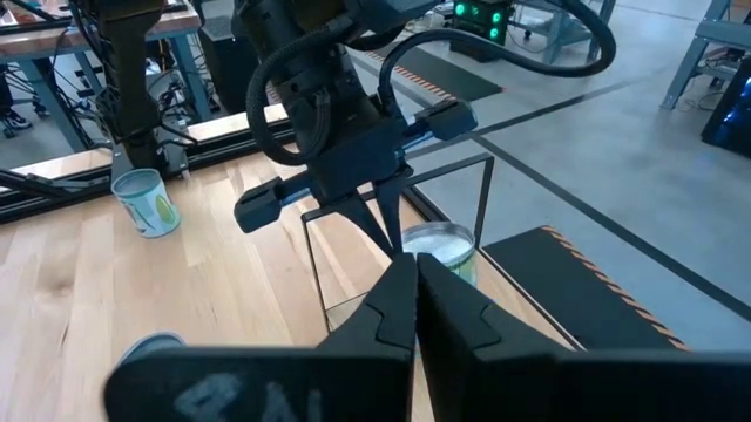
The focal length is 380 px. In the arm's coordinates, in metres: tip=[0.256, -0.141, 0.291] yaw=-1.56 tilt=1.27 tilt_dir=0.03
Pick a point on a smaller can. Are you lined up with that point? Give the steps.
Smaller can: at (441, 239)
Going straight down, the gripper lands: below the image
Error right in the image ≈ 0.040 m
Error up in the image ≈ 0.169 m
Image right, in the arm's axes = (cos(yaw), sin(yaw)) = (cos(-1.56), sin(-1.56)) = (0.011, -1.000)
Image up, in the arm's axes = (-sin(yaw), cos(yaw)) = (1.000, 0.011)
Move = error right × image right + error up × image up = 0.040 × (0.011, -1.000) + 0.169 × (1.000, 0.011) = (0.169, -0.038) m
New position = tip + move = (0.256, -0.141) + (0.169, -0.038) = (0.425, -0.179) m
Length of the move = √(0.169² + (-0.038)²) = 0.173 m
Lined up (within 0.02 m)? 0.173 ≥ 0.02, so no
